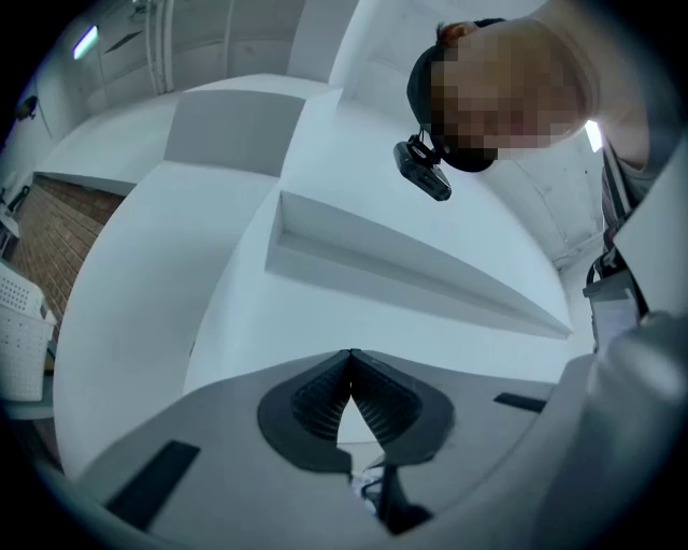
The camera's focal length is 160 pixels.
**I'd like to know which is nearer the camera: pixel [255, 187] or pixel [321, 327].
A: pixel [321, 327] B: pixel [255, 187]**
B

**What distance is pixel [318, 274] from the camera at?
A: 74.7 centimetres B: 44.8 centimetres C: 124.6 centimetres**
B

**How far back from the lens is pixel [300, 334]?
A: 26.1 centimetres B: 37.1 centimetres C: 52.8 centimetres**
B

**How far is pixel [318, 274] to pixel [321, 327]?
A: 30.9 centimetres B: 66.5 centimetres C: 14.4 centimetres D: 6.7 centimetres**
C

